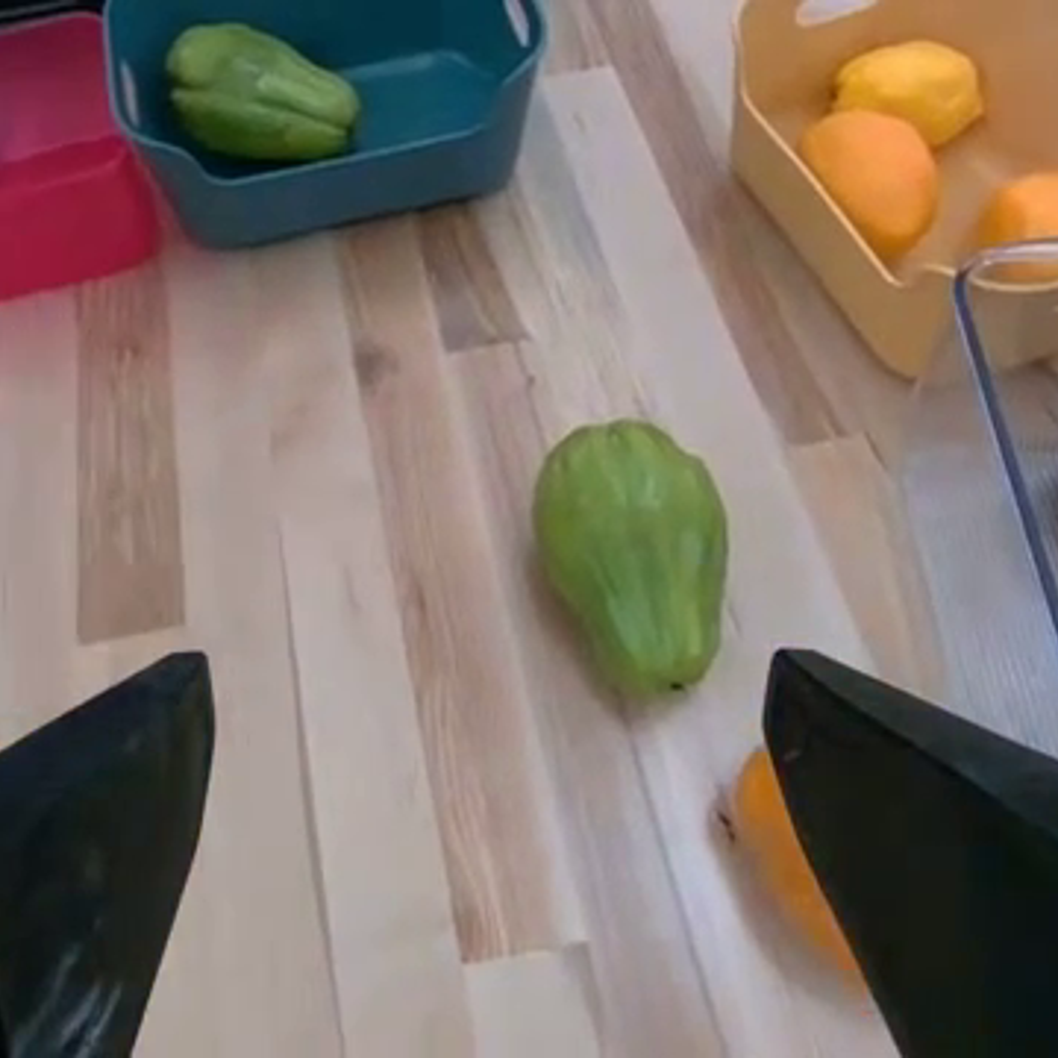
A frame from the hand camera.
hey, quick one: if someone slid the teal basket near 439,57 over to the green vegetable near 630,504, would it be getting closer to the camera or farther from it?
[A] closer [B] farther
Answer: A
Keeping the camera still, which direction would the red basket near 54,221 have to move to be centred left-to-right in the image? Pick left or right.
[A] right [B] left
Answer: A
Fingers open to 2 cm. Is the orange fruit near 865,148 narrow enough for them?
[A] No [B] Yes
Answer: A
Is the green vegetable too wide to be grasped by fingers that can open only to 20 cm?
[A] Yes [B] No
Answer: B
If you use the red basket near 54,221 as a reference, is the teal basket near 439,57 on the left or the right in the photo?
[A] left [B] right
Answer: B
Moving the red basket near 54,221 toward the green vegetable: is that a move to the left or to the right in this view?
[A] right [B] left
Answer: A
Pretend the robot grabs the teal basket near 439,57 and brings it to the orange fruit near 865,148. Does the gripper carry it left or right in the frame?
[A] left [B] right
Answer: B
